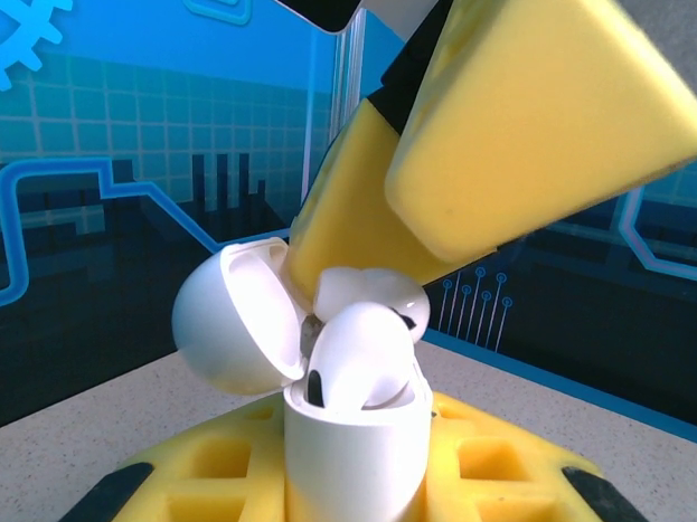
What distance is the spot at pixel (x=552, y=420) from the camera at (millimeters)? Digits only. 585
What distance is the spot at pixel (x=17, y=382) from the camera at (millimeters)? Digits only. 497
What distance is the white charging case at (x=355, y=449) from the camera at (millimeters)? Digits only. 53
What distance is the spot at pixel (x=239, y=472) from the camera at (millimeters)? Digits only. 69
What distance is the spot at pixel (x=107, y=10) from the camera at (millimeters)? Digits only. 480
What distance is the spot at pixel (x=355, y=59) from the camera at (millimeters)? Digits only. 790
